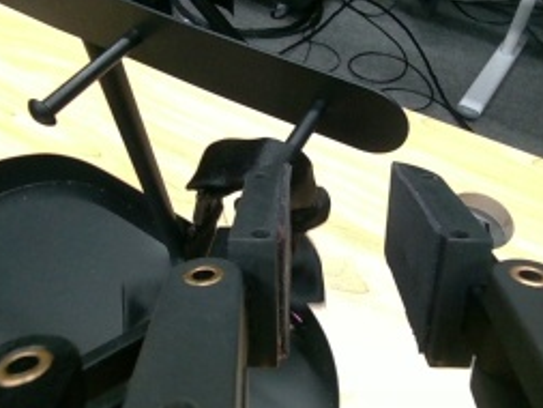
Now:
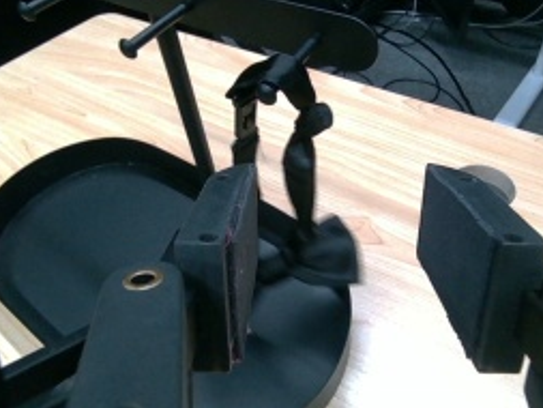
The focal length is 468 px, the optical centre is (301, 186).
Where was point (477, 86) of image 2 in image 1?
[445, 63]
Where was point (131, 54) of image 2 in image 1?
[49, 121]
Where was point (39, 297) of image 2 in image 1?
out of view
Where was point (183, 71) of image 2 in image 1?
[130, 106]
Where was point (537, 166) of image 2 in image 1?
[535, 195]
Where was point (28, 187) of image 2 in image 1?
out of view
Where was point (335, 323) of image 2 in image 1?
[317, 400]
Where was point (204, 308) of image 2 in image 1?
on the gripper
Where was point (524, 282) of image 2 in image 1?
on the gripper
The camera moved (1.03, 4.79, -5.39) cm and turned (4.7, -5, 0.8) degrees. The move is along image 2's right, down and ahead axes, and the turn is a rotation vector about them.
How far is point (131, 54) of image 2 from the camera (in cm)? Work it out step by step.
In image 1: (49, 121)
Lens distortion: small
Without the rotation = (49, 121) rotated by (-4.7, 5, -0.8) degrees = (101, 165)
Disparity in y = 165 - 54 = 111 px
Pixels from centre = 165 - 186 = -21 px
Depth = (focal length * move down - pixels from centre * move ahead) / disparity = (468 * 4.79 - (-21) * (-5.39)) / 111 = (2241.72 - 113.19) / 111 = 2128.53 / 111 = 19.2 cm
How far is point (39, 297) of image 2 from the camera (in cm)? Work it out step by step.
In image 1: out of view, so can't triangulate
Depth by eye: about 32.0 cm
